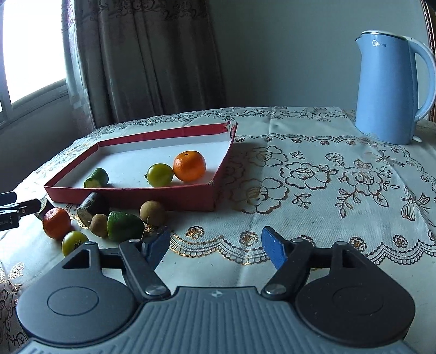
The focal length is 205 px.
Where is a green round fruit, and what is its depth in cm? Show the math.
Location: (159, 174)
Endpoints: (144, 176), (173, 174)
Span in pixels = √((173 - 144)² + (176 - 174)²) = 29 px
Real span ≈ 3.9 cm
Distance from the camera = focal length × real span / span in pixels = 205 × 3.9 / 29 = 27.6 cm
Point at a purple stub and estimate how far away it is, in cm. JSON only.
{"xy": [92, 208], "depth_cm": 20.9}
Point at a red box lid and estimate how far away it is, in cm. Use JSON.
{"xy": [141, 197], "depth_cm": 21.8}
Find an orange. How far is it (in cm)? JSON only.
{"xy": [56, 223], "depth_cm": 19.6}
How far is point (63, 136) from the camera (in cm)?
78.0
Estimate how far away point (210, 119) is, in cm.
51.1
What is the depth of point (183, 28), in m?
0.94
